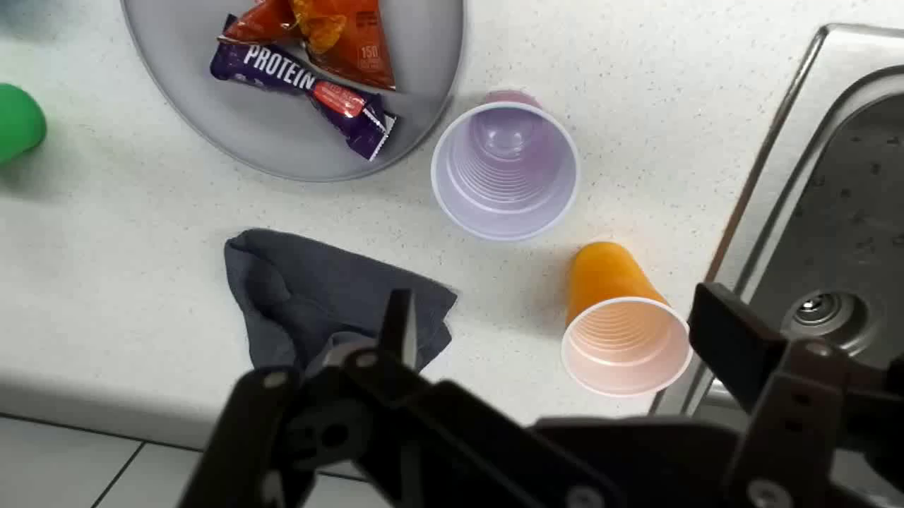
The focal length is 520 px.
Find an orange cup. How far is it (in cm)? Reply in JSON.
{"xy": [626, 346], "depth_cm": 42.3}
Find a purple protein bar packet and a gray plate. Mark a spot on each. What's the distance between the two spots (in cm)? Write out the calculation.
Purple protein bar packet: at (265, 68), depth ≈ 39.0 cm
Gray plate: at (262, 125), depth ≈ 44.1 cm
Difference across the image ≈ 3.8 cm
Depth difference = 44.1 − 39.0 = 5.1 cm
Distance = √(difference across the image² + depth difference²) = √(3.8² + 5.1²) = 6.4 cm
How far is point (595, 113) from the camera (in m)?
0.410
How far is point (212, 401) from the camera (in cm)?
62.1
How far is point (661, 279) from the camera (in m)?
0.474
